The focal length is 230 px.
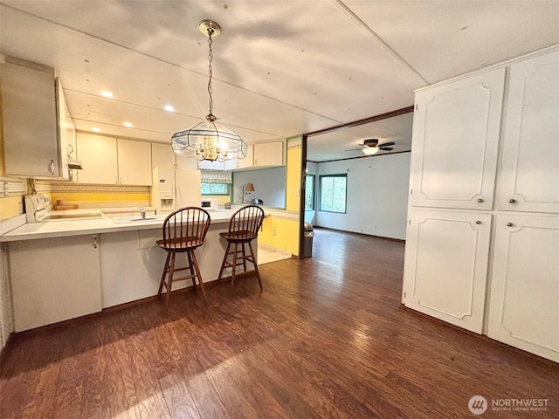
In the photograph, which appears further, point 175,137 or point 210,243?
point 210,243

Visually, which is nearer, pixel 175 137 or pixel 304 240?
pixel 175 137

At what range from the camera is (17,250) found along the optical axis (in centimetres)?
183

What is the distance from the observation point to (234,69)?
77.6 inches

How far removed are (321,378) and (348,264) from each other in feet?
8.81

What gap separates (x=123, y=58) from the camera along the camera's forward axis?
6.03 feet

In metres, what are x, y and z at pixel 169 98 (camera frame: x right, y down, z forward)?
(-1.27, -1.28, 2.62)

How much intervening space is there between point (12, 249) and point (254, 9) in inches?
99.2

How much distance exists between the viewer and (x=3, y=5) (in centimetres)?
132

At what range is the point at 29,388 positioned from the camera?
4.56 ft

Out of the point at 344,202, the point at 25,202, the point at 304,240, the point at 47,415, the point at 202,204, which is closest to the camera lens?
the point at 47,415

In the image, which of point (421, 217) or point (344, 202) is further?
point (344, 202)

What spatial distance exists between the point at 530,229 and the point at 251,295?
260 cm

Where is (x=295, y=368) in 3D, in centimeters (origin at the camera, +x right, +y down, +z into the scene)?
(11, 111, 159)

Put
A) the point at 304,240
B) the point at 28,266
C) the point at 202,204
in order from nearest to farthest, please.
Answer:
1. the point at 28,266
2. the point at 304,240
3. the point at 202,204

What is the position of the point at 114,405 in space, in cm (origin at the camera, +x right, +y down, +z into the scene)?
(-94, 111, 129)

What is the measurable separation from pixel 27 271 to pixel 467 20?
11.9 ft

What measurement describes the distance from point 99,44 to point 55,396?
2341 mm

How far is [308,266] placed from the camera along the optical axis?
3836mm

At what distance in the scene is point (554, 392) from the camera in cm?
144

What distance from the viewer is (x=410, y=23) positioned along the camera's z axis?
141 centimetres

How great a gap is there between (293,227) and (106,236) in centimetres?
291

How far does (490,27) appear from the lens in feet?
4.69
